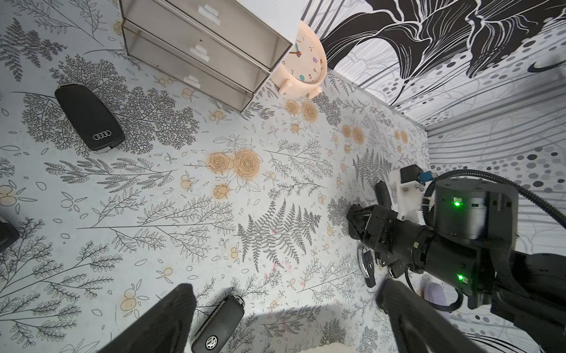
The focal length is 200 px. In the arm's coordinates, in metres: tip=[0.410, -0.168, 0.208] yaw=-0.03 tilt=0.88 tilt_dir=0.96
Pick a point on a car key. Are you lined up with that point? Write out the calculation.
Car key: pixel (215, 332)
Where the gripper would land if lowered straight down: (201, 250)
Offset right in the picture ≈ 0.020 m
Offset up in the picture ≈ -0.087 m
Picture right, in the arm's axes = (cos(yaw), sin(yaw)) = (cos(-0.03), sin(-0.03)) = (1.000, -0.030)
Picture up, in the arm's axes = (-sin(yaw), cos(yaw)) = (0.030, 1.000)
Move = offset right × picture right + offset up × picture up = 0.020 × (1.000, -0.030) + (-0.087) × (0.030, 1.000) = (0.017, -0.088) m
Goal = tip + move = (0.410, -0.168) + (0.017, -0.088) = (0.427, -0.256) m
Length of the move = √(0.017² + (-0.088)²) = 0.090 m
Lined up (within 0.02 m)? 0.090 ≥ 0.02, so no
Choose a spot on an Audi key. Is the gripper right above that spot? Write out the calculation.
Audi key: pixel (93, 120)
Where the gripper would land if lowered straight down: (201, 250)
Offset right in the picture ≈ -0.120 m
Offset up in the picture ≈ 0.126 m
Picture right, in the arm's axes = (cos(yaw), sin(yaw)) = (cos(-0.03), sin(-0.03)) = (1.000, -0.030)
Picture up, in the arm's axes = (-sin(yaw), cos(yaw)) = (0.030, 1.000)
Move = offset right × picture right + offset up × picture up = -0.120 × (1.000, -0.030) + 0.126 × (0.030, 1.000) = (-0.116, 0.130) m
Goal = tip + move = (0.410, -0.168) + (-0.116, 0.130) = (0.294, -0.038) m
Length of the move = √((-0.116)² + 0.130²) = 0.174 m
Lined up (within 0.02 m)? 0.174 ≥ 0.02, so no
